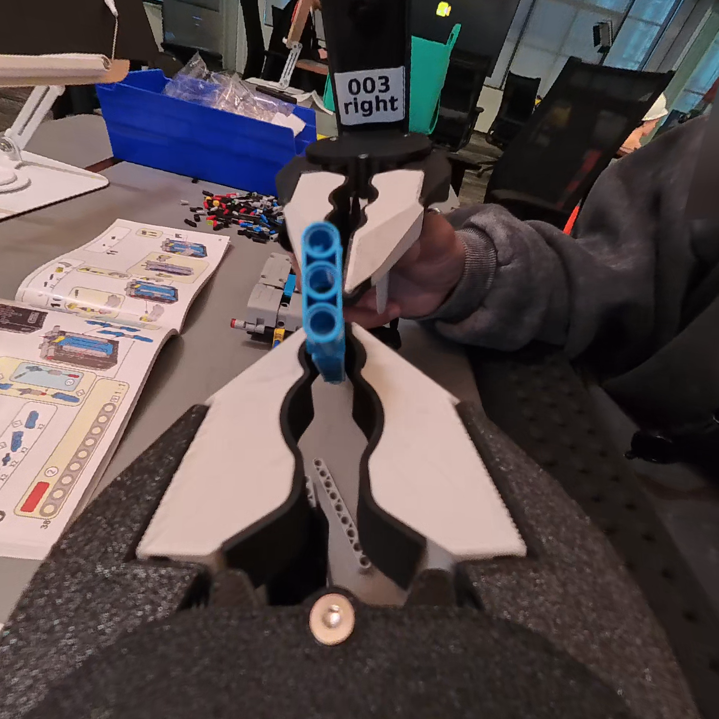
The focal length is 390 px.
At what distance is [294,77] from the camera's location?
9.078 ft

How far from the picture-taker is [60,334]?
25.8cm

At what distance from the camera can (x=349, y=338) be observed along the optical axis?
0.122 meters

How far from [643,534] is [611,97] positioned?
1.420 metres

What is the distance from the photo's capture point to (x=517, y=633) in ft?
0.168

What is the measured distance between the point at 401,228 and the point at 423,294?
139 millimetres

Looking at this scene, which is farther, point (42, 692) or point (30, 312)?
point (30, 312)

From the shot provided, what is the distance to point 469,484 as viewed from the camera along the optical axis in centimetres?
7.6

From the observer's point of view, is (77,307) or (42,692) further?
(77,307)

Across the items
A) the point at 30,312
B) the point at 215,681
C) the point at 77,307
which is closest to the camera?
the point at 215,681

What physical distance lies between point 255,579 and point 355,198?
0.205 m

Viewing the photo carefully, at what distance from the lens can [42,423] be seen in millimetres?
219

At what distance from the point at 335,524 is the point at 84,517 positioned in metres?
0.178

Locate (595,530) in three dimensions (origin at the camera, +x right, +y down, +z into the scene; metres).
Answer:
(0.040, 0.029, 0.069)

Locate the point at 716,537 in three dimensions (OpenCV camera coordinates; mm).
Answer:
(244, 123, 286)

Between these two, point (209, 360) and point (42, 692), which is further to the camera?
point (209, 360)

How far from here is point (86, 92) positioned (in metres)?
0.781

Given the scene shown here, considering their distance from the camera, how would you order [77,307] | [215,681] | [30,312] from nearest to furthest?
[215,681] < [30,312] < [77,307]

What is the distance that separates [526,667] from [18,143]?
0.681m

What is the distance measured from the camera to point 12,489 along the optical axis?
0.626 feet

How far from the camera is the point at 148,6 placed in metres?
4.177

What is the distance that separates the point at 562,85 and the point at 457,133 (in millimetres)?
2170

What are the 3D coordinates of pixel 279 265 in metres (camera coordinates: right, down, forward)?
(-0.079, -0.090, 0.376)
